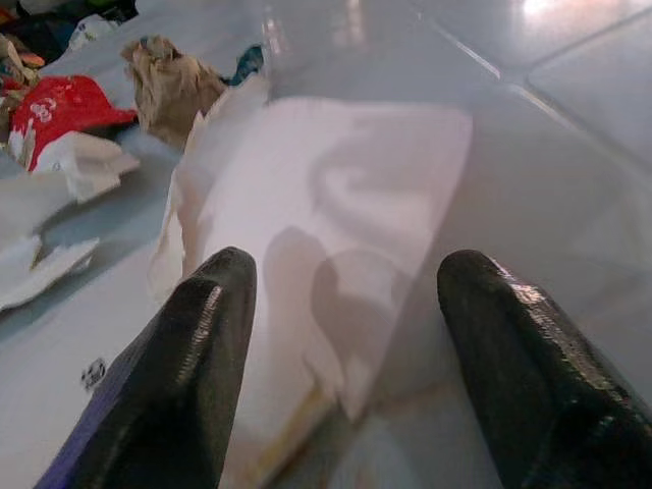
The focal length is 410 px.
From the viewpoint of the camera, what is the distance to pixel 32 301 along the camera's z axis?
161 millimetres

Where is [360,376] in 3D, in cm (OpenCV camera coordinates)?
(0.8, 3.2, 9.5)

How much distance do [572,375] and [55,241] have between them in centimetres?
20.5

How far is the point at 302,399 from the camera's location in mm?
94

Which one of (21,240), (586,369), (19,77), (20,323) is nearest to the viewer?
(586,369)

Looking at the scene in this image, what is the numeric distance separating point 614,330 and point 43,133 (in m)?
0.30

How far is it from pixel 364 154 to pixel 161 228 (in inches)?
3.26

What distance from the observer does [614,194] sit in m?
0.12

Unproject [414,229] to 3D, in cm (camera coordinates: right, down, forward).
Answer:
(2.5, -0.2, 11.5)

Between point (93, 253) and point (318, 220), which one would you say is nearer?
point (318, 220)

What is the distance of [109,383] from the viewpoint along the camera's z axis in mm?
61

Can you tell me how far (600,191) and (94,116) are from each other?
0.28m

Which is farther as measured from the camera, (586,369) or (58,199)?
(58,199)

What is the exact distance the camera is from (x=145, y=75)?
0.709ft

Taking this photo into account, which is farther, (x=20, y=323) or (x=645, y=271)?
(x=20, y=323)

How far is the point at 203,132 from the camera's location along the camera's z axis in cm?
20.6

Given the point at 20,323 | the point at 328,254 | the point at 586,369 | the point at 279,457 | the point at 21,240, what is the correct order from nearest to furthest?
the point at 586,369 < the point at 279,457 < the point at 328,254 < the point at 20,323 < the point at 21,240

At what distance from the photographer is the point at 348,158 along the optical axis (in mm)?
144

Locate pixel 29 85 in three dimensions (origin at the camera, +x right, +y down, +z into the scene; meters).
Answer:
(-0.229, -0.118, 0.322)

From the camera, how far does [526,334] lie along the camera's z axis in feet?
0.22

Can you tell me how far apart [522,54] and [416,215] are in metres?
0.11

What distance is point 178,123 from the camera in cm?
21.9
